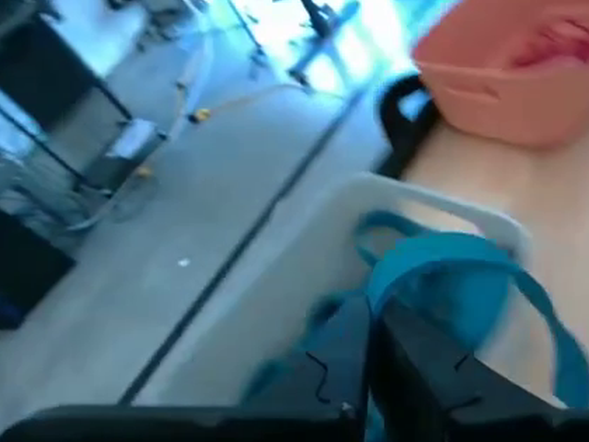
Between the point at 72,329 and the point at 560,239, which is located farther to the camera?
the point at 72,329

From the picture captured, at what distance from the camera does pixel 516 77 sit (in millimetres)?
291

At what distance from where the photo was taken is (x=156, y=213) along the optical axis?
250.4 centimetres

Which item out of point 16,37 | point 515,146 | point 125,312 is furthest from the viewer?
point 16,37

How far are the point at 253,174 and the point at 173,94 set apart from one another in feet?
5.534

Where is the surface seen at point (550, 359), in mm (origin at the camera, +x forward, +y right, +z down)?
(233, 139, 76)

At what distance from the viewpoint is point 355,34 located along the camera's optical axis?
276.7 centimetres

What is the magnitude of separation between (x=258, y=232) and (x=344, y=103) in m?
0.833

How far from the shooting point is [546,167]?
1.044ft

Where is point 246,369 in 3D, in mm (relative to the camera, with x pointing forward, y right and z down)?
(293, -31, 96)

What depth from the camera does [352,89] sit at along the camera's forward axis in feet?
7.729

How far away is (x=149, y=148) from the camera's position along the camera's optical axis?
304.6 cm

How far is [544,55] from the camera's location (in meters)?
0.396

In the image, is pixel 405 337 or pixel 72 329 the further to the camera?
pixel 72 329

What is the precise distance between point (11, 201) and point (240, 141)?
4.506 ft

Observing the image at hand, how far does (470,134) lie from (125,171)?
2879 mm

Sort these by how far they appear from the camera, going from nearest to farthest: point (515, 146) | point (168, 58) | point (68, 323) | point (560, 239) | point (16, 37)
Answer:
point (560, 239) < point (515, 146) < point (68, 323) < point (16, 37) < point (168, 58)

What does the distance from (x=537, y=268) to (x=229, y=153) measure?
2.369 m

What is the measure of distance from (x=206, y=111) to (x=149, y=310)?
156.3cm

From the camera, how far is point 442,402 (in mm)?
58

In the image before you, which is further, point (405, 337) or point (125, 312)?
point (125, 312)

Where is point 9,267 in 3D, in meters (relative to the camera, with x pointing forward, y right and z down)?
(2.411, -1.445, 0.238)

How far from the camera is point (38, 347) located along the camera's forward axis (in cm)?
220.2
